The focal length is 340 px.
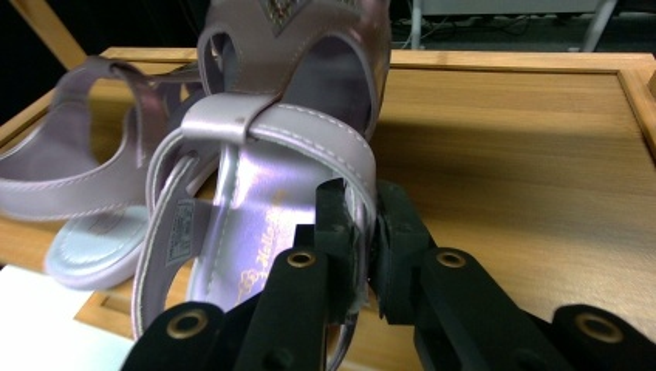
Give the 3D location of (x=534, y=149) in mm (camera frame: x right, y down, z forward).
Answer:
(113, -20, 183)

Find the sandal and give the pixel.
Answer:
(254,224)

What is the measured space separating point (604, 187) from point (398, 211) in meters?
0.135

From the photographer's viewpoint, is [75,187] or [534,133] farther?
[534,133]

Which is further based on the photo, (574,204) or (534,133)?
(534,133)

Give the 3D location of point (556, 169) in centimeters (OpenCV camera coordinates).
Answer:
(11.7, -0.8, 17.2)

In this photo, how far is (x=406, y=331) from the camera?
0.129 m

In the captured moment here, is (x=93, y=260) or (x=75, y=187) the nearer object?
(x=75, y=187)

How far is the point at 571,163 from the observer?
6.78 inches

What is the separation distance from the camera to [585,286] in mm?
132

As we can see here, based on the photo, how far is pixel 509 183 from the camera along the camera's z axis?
0.170 meters

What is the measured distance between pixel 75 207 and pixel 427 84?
21.6cm

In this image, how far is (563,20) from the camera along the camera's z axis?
5.734 ft

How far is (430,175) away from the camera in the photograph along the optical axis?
0.183 metres

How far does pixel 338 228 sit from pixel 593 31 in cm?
183.7

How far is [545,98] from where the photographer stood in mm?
208

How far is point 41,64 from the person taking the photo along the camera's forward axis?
1033mm

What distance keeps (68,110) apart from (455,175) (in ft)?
0.657
